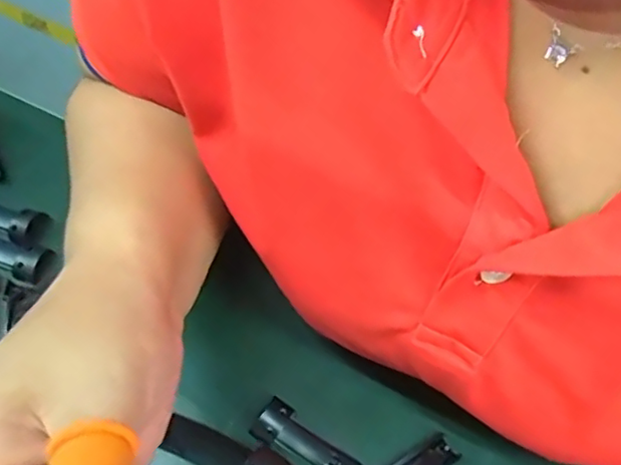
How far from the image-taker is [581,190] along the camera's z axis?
0.705 ft

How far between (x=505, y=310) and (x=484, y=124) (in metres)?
0.077

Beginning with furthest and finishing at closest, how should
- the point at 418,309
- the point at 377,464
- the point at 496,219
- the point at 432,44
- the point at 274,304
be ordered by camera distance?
1. the point at 274,304
2. the point at 377,464
3. the point at 418,309
4. the point at 496,219
5. the point at 432,44

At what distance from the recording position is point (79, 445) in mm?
152

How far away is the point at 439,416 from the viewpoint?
35.0 cm

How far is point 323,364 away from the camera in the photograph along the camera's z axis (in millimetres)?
366

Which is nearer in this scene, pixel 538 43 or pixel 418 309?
pixel 538 43

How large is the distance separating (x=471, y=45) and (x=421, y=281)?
0.312ft

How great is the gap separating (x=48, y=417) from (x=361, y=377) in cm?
22.5

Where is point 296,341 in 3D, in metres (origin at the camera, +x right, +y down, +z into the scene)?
(-0.008, 0.066, 0.371)

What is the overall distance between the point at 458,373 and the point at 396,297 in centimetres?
4.1

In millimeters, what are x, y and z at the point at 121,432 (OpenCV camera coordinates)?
(-50, 53, 160)

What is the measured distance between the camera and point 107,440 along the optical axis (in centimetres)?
15.5

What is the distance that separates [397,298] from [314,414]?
0.130m

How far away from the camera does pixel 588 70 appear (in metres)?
0.194

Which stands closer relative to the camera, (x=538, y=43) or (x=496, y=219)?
(x=538, y=43)

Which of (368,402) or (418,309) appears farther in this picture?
(368,402)

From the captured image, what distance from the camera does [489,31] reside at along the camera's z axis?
0.626 feet

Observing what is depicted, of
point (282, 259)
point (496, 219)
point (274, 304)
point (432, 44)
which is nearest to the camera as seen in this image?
point (432, 44)

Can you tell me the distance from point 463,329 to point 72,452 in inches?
6.03

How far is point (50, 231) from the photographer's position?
40.4 cm

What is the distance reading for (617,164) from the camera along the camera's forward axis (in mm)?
204

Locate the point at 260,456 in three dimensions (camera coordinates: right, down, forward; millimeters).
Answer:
(-21, 92, 248)
